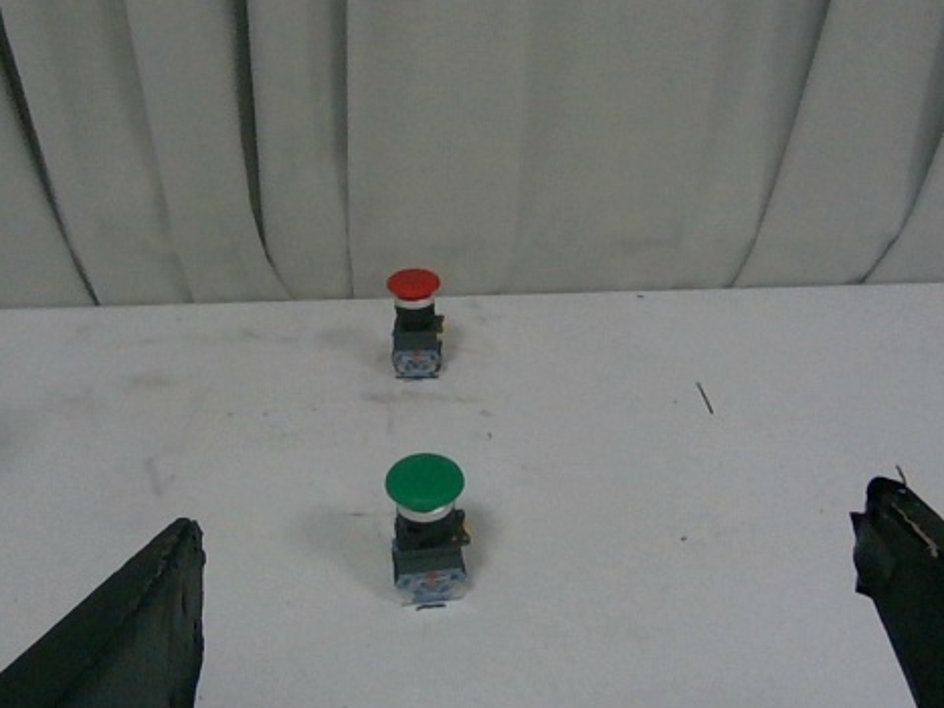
Suppose someone stood far beyond both objects, looking straight back toward the camera. Which would be nearer to them, the red-capped button @ x=415, y=282 or the green button @ x=423, y=482?
A: the green button B: the red-capped button
-> B
Sorting by position in the frame with the lowest in the image listed first, which of the red-capped button @ x=415, y=282 or the green button @ x=423, y=482 comes first?
A: the red-capped button B: the green button
-> B
If you set aside whichever of the green button @ x=423, y=482 and the red-capped button @ x=415, y=282 is farther from the camera, is the green button @ x=423, y=482 what remains?
A: no B: yes
-> B
